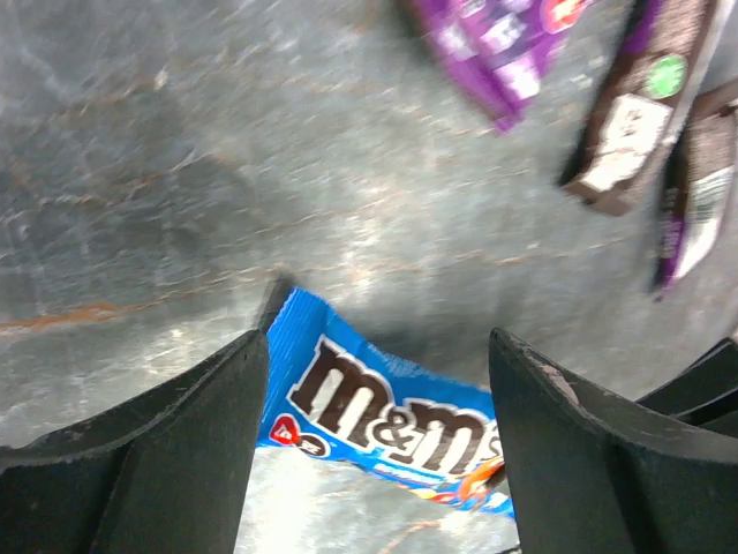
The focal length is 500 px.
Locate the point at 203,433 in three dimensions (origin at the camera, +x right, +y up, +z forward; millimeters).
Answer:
(-32, -30, 96)

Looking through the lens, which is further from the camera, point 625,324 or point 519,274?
point 625,324

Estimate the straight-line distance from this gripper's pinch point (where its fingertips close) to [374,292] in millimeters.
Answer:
44

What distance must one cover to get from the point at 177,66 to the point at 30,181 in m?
0.045

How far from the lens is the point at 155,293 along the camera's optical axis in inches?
5.71

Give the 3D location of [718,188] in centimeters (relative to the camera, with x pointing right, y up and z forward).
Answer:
(19.6, 4.9, 27.2)

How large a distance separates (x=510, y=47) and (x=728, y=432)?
0.169 meters

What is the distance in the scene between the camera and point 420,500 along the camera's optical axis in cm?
26.1

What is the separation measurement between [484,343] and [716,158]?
16.3 centimetres

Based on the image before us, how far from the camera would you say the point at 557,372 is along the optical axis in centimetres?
10.6

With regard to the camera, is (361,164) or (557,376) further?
(361,164)

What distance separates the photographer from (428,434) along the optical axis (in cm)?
18.5

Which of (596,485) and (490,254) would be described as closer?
(596,485)

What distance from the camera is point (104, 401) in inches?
5.83

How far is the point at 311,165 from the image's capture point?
0.158m

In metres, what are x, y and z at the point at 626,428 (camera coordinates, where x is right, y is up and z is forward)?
(0.040, -0.023, 0.075)

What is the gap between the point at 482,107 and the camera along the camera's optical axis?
157 mm

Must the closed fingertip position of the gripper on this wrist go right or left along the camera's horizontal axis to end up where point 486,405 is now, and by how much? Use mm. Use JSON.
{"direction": "right", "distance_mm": 43}

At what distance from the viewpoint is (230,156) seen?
0.143 metres

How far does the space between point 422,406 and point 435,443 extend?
17 millimetres

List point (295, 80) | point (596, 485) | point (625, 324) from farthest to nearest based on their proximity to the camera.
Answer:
point (625, 324) → point (295, 80) → point (596, 485)

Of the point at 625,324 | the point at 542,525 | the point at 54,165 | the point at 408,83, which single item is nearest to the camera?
the point at 542,525

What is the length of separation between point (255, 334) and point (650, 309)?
29.9 centimetres

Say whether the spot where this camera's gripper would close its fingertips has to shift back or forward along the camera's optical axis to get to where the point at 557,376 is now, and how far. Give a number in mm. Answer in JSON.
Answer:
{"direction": "back", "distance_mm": 47}

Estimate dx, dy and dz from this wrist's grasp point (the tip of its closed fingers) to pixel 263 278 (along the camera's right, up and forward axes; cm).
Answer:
(-3.6, 1.8, 1.4)

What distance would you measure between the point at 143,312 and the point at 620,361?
1.019ft

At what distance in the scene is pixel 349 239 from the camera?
0.176m
